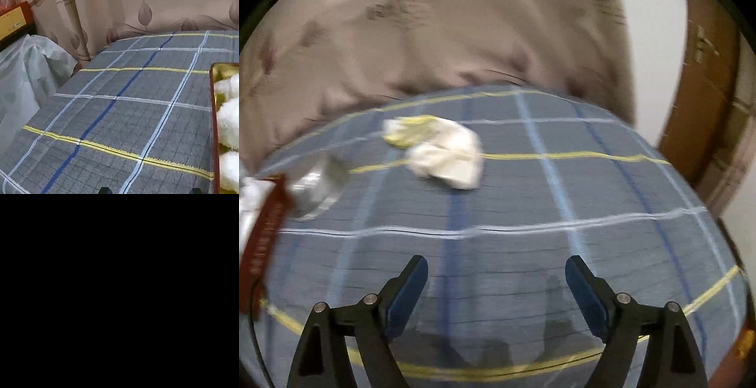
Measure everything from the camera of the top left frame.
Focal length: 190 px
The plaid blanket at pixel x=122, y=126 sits 27.4 cm from the camera.
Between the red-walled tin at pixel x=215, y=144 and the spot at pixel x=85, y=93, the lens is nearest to the red-walled tin at pixel x=215, y=144.
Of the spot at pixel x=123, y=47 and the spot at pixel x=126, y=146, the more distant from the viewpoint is the spot at pixel x=123, y=47.
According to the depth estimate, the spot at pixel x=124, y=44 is 59.2 cm from the camera.
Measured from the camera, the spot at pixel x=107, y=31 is 67.4 cm away.
